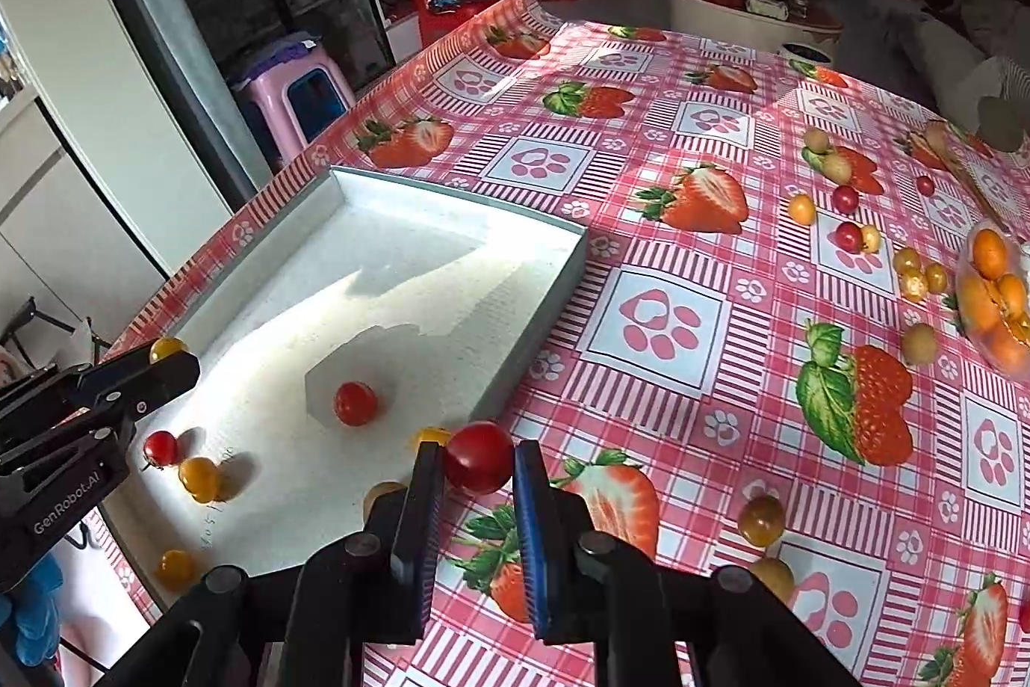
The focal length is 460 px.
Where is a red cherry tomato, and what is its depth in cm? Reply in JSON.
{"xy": [478, 455], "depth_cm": 11.7}
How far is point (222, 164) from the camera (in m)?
1.126
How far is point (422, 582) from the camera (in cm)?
7.0
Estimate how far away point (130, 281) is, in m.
1.082
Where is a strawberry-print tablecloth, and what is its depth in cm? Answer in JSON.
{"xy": [697, 250], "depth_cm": 26.0}
